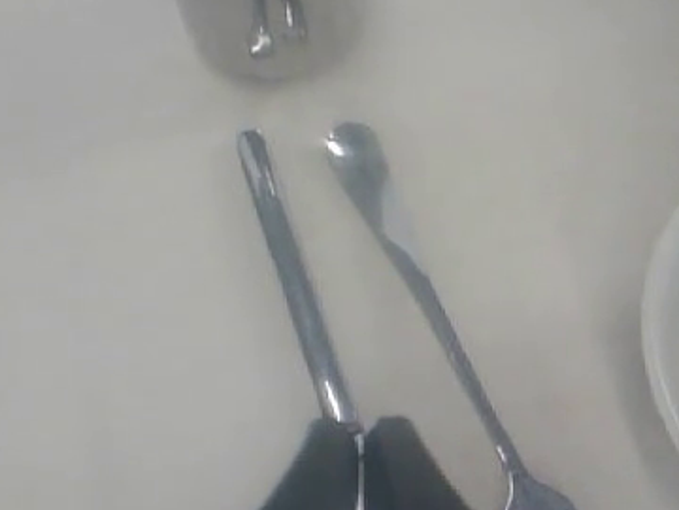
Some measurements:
I want to know how far pixel [44, 57] is from the camera.
35.7 cm.
Give the 3D distance separating pixel [34, 293] and pixel [408, 170].
13.5 cm.
How much is the distance from pixel [578, 78] to pixel [44, 57]?
20.1 cm.
Looking at this photo, what's the depth of pixel [578, 78]?
34.1 cm.
What is the distance between the camera and pixel [451, 458]?
28.5 cm.
Say the depth of pixel [408, 170].
32.9 cm.
